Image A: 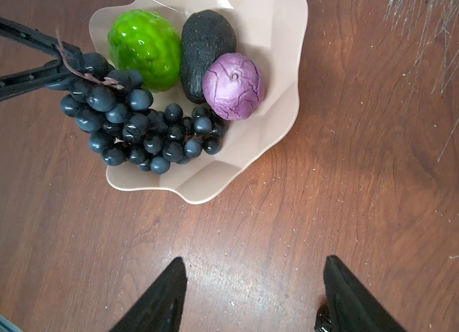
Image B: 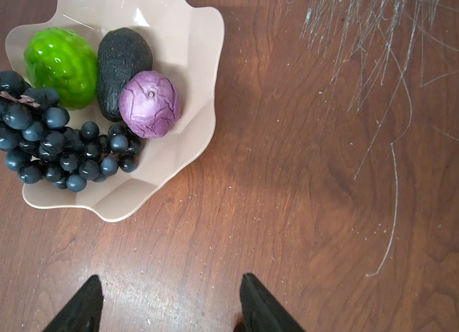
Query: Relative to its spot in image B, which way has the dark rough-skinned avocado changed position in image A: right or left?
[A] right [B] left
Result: [A] right
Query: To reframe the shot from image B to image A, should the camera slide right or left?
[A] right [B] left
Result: [B] left
